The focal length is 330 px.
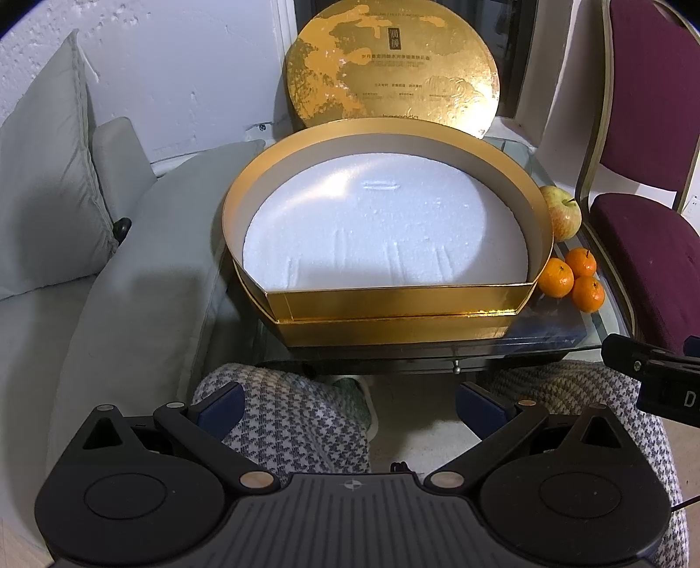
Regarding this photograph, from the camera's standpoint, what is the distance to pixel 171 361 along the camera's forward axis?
1.016ft

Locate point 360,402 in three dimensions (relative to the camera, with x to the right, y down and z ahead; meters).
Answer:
(0.013, 0.193, 0.638)

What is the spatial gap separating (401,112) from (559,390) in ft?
1.562

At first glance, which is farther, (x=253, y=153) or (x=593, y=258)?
(x=253, y=153)

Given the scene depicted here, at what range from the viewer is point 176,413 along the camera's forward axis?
8.6 cm

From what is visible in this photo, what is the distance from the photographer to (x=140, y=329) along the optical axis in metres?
0.331

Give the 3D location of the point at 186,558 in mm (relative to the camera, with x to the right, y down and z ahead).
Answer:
(-26, 40, 34)

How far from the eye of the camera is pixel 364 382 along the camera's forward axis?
73.3 cm

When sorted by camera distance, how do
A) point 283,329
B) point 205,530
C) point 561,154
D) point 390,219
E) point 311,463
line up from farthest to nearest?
point 561,154 > point 390,219 > point 283,329 > point 311,463 > point 205,530

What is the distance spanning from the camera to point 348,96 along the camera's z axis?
0.463 metres

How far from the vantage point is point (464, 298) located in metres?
0.257

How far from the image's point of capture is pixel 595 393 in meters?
0.266

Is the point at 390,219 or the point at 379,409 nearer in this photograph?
the point at 390,219

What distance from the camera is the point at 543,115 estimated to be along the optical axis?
0.507 meters

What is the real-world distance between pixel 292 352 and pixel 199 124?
1.745ft

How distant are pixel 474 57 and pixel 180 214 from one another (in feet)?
1.837

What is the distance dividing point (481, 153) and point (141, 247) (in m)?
0.518

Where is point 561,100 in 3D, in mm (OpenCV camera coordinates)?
(409, -408, 448)

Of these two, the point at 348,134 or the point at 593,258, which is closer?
the point at 593,258

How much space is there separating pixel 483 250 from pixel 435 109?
283 mm

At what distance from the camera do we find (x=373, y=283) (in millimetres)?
339

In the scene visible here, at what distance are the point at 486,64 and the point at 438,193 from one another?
0.297 metres

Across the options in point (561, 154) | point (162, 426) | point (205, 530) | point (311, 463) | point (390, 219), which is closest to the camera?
point (205, 530)
